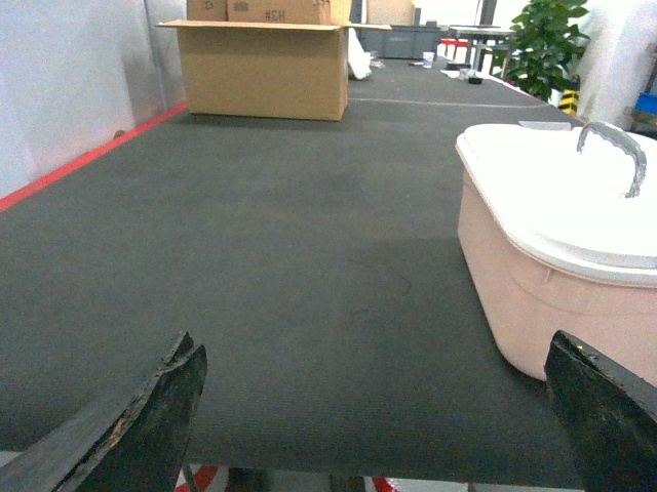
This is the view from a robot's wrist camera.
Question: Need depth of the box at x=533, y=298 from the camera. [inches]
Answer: Approximately 12.4 inches.

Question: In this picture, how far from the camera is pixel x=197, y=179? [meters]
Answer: Estimated at 0.778 meters.

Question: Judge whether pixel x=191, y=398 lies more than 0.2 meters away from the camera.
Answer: No.

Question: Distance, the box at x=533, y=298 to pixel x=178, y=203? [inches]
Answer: I get 22.4 inches.

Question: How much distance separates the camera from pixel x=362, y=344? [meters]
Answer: The depth is 0.406 meters.

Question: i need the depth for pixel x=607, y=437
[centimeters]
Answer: 7.9 centimeters, roughly.

